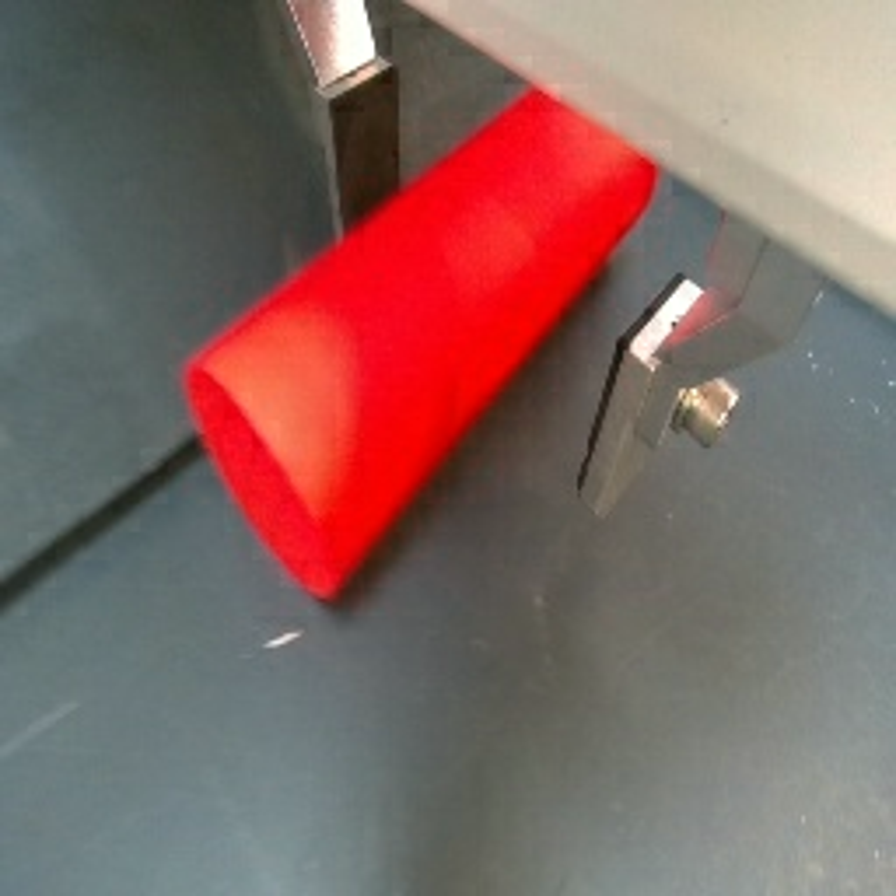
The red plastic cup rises 5.0 centimetres from the table.
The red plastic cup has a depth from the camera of 11.1 centimetres.
